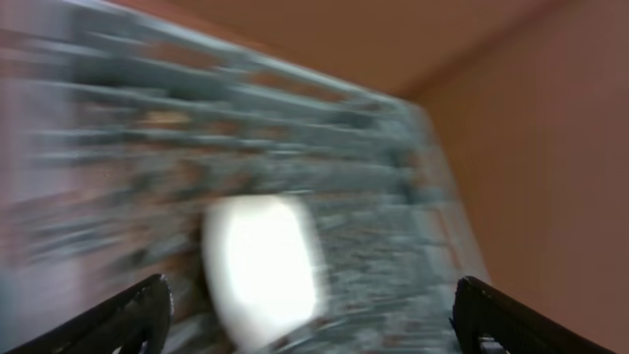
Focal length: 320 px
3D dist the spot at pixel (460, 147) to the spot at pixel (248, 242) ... 0.538 m
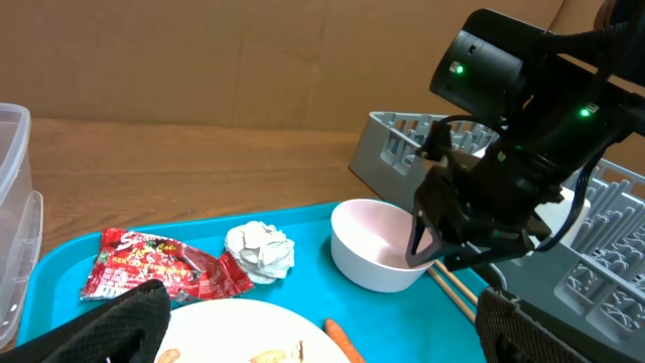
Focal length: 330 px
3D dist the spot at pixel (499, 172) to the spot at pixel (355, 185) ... 0.311 m
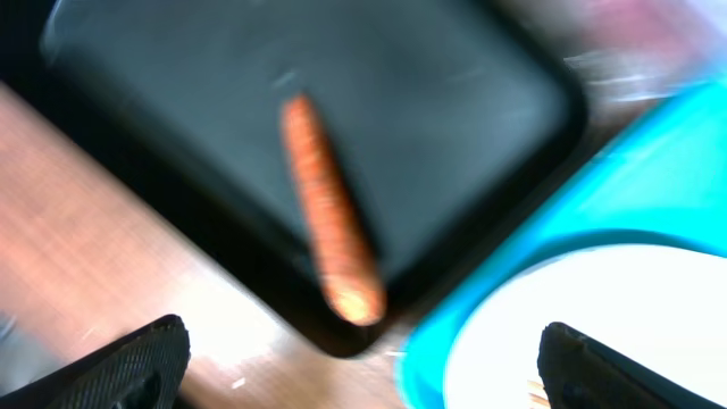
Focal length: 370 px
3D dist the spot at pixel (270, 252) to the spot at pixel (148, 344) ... 0.151 m
